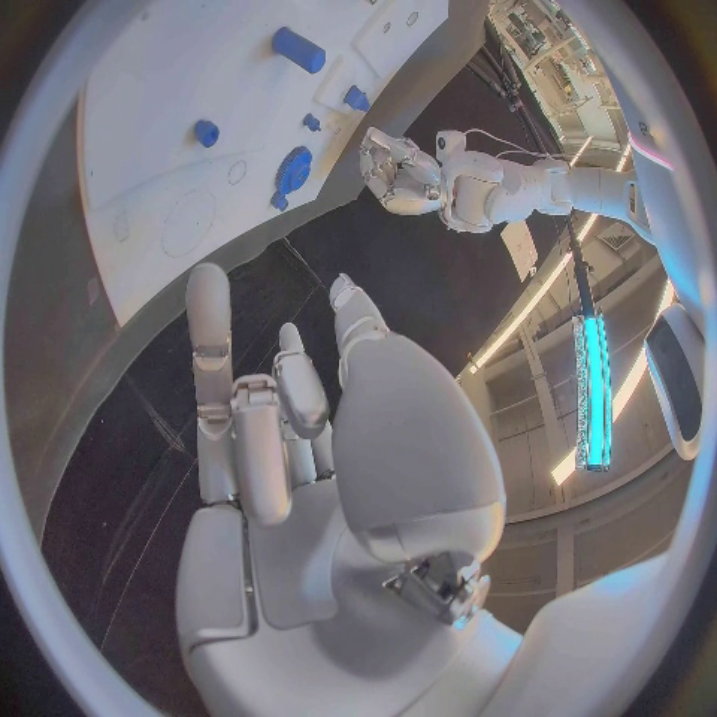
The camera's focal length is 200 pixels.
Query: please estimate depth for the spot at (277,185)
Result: roughly 223 millimetres
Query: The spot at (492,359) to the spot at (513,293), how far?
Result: roughly 1407 millimetres
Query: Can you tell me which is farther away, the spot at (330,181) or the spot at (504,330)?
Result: the spot at (504,330)
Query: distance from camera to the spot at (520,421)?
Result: roughly 1981 millimetres
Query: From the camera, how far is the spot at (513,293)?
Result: roughly 978 millimetres
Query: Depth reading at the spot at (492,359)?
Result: roughly 2130 millimetres
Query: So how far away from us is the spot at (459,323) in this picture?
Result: roughly 1061 millimetres
